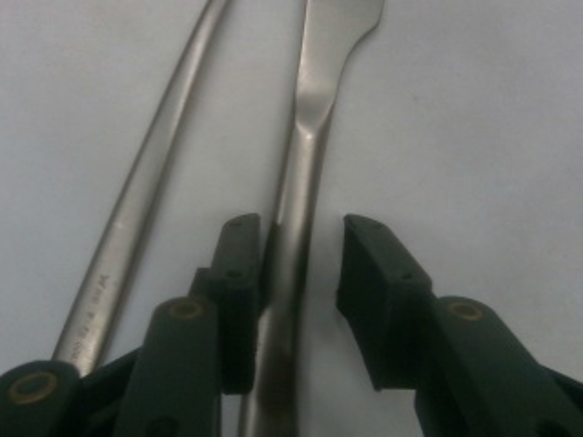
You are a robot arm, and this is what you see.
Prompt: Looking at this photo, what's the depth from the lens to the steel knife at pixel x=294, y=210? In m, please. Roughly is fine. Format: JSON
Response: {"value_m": 0.11}

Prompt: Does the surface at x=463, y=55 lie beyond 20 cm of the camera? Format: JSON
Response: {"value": false}

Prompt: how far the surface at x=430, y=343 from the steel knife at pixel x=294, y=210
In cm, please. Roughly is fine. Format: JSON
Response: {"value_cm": 5}

